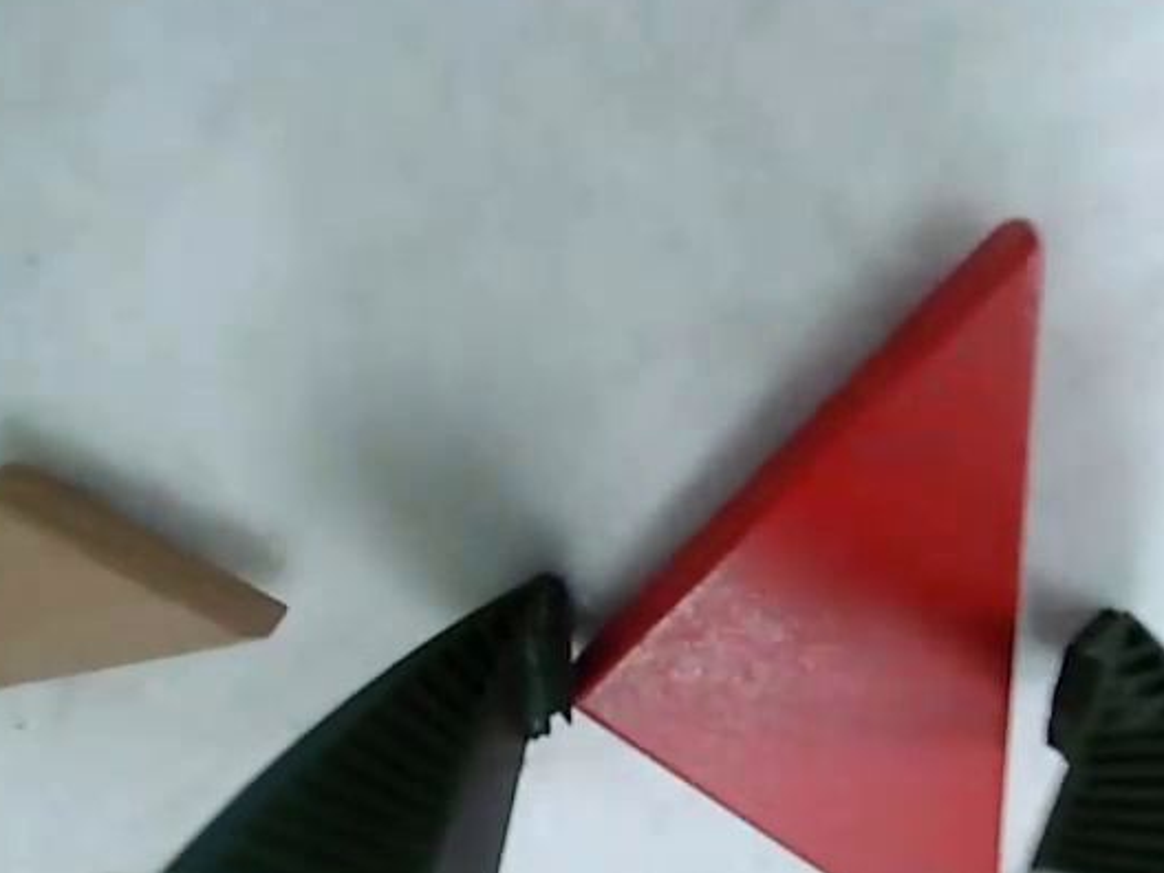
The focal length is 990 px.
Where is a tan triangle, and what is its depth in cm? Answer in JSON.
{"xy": [76, 589], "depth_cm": 12.4}
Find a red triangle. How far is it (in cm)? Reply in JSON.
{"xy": [869, 677], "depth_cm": 12.8}
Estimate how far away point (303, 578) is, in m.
0.131
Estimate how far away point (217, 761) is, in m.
0.145
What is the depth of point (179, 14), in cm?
10.2
